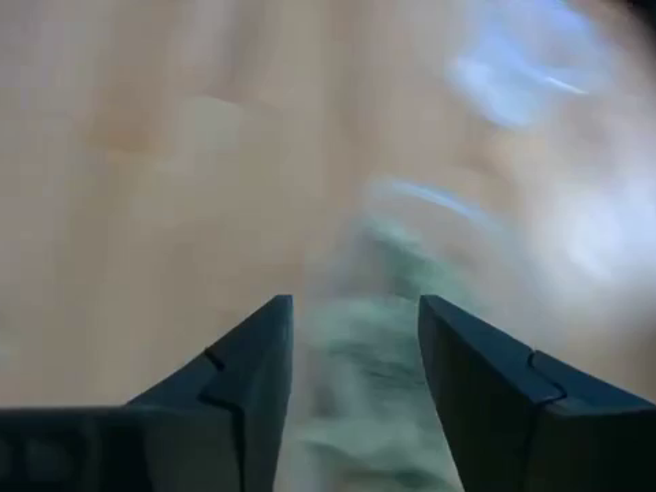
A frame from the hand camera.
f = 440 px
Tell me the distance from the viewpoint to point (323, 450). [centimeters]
About 17.4 cm.
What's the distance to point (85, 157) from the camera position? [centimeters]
Looks like 21.6 cm.
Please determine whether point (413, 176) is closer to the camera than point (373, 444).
No
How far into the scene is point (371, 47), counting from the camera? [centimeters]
It's roughly 32.5 cm from the lens.
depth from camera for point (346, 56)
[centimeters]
I'd estimate 31.0 cm.
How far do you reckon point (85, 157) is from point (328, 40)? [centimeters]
I'd say 18.5 cm.
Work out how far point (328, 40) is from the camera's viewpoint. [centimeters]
31.4 cm from the camera.
